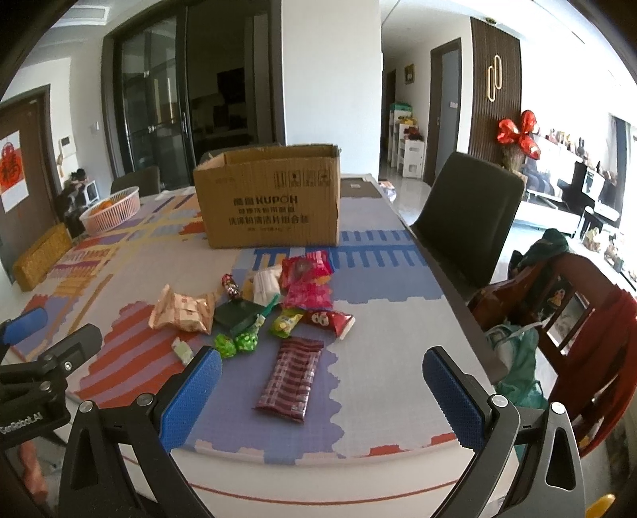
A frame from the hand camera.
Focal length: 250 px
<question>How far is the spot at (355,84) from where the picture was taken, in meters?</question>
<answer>1.133 m</answer>
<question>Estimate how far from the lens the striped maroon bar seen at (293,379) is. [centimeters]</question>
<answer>21.0 cm</answer>
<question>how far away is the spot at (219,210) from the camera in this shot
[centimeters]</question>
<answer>36.4 cm</answer>
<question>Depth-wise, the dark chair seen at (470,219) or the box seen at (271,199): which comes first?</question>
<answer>The box</answer>
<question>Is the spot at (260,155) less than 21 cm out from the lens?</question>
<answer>Nope</answer>
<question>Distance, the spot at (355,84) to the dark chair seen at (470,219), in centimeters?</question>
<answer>110.7 cm</answer>
